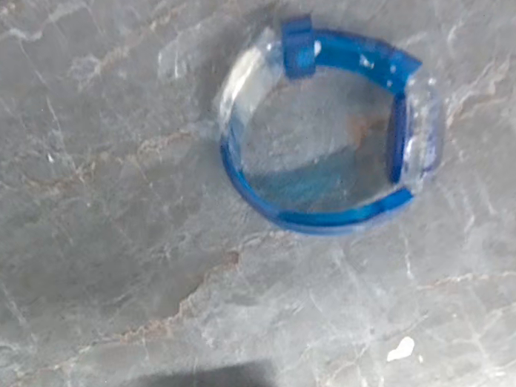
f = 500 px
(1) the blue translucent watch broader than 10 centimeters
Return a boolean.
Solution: False
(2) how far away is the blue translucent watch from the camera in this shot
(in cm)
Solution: 17.1
